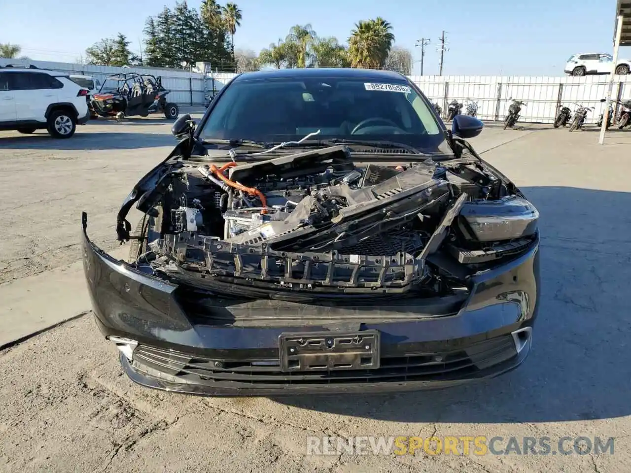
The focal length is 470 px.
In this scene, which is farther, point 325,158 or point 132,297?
point 325,158

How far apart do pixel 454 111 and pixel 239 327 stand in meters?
21.0

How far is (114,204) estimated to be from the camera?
6.06m

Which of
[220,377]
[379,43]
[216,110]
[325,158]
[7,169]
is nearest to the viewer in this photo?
[220,377]

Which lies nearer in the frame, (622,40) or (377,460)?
(377,460)

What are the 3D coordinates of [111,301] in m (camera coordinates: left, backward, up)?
(0.89, -2.03, -0.28)

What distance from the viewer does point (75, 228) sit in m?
5.05

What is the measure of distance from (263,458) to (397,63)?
2588 inches

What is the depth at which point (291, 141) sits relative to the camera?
10.4 ft

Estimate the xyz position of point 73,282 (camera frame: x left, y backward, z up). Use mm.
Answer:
(1926, -3721, -363)

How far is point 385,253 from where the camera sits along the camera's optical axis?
2.18 metres

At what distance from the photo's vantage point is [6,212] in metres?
5.64

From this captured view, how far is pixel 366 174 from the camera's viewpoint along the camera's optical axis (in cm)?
259

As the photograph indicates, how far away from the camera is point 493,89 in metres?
25.4

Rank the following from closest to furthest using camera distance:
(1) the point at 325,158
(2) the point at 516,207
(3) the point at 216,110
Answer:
(2) the point at 516,207, (1) the point at 325,158, (3) the point at 216,110

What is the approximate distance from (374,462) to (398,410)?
14.6 inches

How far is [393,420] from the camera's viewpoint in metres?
2.24

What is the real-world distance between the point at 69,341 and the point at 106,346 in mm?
260

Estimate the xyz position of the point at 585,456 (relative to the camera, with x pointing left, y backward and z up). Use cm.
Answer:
(-116, -201, -95)

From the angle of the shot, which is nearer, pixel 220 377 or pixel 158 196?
pixel 220 377

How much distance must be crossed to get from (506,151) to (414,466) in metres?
12.0

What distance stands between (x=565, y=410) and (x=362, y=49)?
40946 millimetres

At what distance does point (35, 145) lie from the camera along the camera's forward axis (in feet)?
39.9
